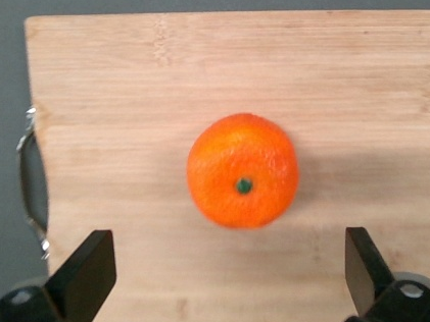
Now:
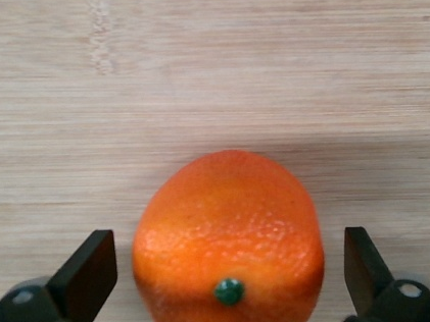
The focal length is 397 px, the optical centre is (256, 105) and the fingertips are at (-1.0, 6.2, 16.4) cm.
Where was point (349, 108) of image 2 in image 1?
[318, 88]
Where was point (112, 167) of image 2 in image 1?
[166, 125]
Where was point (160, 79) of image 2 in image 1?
[198, 69]
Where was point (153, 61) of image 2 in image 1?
[194, 58]
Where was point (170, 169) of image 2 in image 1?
[203, 127]
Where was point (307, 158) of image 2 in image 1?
[291, 120]
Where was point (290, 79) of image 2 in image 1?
[280, 70]
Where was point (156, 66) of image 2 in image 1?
[196, 61]
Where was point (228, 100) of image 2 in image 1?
[241, 83]
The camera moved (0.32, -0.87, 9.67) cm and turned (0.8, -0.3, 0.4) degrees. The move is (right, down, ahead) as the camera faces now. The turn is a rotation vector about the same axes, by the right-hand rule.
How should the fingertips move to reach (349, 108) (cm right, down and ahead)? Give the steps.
In image 1: (318, 88)
Lens distortion: small
Corrected for the turn = (318, 88) rotated by (-0.8, 0.3, -0.4) degrees = (320, 93)
Disparity in x = 320 - 349 = -29 px
Pixels from centre = 320 - 256 = 64 px
Depth = (focal length * move right - pixels from centre * move ahead) / disparity = (397 * 0.32 - 64 * 9.67) / (-29) = (127.04 - 618.88) / (-29) = -491.84 / (-29) = 17.0 cm
Right of the camera = (x - centre x) * depth / focal length = (349 - 256) * 17.0 / 397 = 4.0 cm
Down from the camera = (y - centre y) * depth / focal length = (108 - 105) * 17.0 / 397 = 0.1 cm
Offset = (right, down, depth) - fingertips = (4.0, 0.1, 17.0) - (-1.0, 6.2, 16.4) = (5.0, -6.1, 0.6) cm
Is that point where the fingertips would close? no
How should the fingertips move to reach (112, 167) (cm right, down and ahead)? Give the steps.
In image 1: (166, 125)
Lens distortion: small
Corrected for the turn = (166, 125) rotated by (-0.8, 0.3, -0.4) degrees = (168, 131)
Disparity in x = 168 - 112 = 56 px
Pixels from centre = 168 - 256 = -88 px
Depth = (focal length * move right - pixels from centre * move ahead) / disparity = (397 * 0.32 - (-88) * 9.67) / 56 = (127.04 - (-850.96)) / 56 = 978 / 56 = 17.5 cm
Right of the camera = (x - centre x) * depth / focal length = (112 - 256) * 17.5 / 397 = -6.3 cm
Down from the camera = (y - centre y) * depth / focal length = (167 - 105) * 17.5 / 397 = 2.7 cm
Offset = (right, down, depth) - fingertips = (-6.3, 2.7, 17.5) - (-1.0, 6.2, 16.4) = (-5.3, -3.5, 1.1) cm
Is that point where the fingertips would close? no
